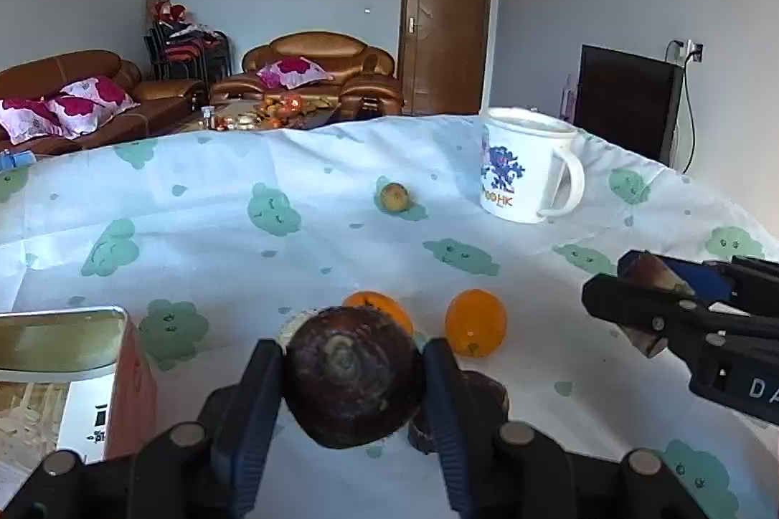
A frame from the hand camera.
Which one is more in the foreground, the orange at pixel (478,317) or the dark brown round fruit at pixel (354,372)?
Should be the dark brown round fruit.
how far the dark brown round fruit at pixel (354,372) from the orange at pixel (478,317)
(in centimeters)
My estimate is 13.8 cm.
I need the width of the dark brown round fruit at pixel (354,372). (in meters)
Just about 0.038 m.
